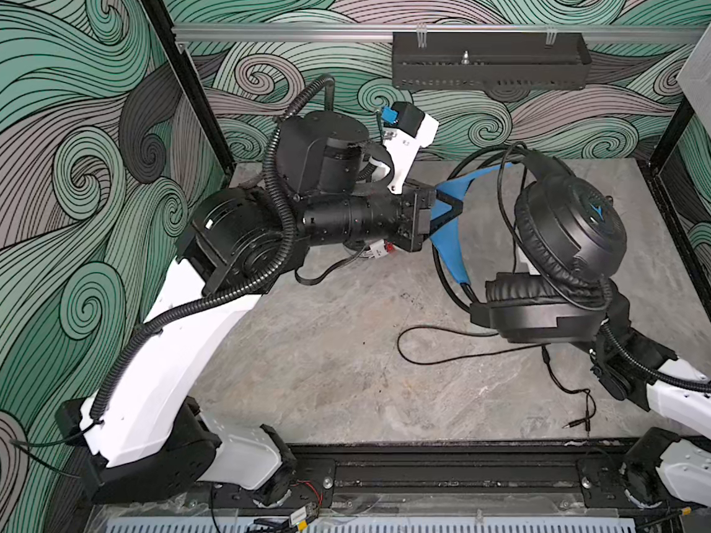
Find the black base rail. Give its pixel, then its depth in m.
(480, 468), 0.779 m
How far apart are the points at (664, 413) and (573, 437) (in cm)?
29.9
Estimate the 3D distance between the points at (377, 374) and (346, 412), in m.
0.09
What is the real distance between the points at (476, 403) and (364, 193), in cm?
57.6
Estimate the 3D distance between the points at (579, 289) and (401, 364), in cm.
60.6
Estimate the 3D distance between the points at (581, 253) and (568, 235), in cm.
1.7
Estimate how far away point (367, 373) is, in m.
0.88
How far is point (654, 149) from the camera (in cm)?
126.4
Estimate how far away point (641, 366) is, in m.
0.56
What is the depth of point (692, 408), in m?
0.52
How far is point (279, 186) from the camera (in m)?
0.38
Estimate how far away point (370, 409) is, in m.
0.83
